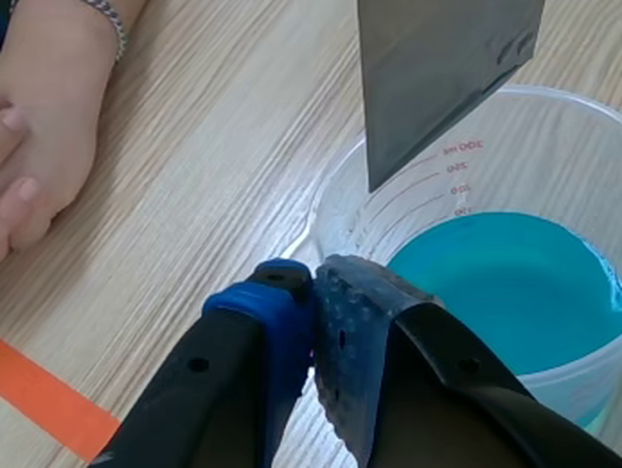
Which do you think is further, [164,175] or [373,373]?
[164,175]

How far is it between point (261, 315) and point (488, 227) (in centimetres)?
15.8

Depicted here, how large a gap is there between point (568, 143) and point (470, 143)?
0.028 metres

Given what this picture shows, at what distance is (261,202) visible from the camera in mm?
318

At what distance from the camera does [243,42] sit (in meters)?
0.385

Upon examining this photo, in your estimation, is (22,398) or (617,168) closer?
(617,168)

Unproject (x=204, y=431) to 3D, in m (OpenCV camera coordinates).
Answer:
(-0.012, 0.022, 0.077)

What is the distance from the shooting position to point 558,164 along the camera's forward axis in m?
0.215

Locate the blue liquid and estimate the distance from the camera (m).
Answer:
(507, 285), 0.249 m

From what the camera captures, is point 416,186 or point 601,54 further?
point 601,54

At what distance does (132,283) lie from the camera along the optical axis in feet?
1.023

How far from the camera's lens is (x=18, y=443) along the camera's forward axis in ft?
0.920

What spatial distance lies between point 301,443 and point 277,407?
14.6cm

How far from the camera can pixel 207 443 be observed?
0.077 metres

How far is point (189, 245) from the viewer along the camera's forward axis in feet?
1.035

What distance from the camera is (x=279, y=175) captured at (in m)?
0.324

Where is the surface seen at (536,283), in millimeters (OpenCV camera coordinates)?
(76, 17, 244)

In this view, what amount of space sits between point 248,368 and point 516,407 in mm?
35
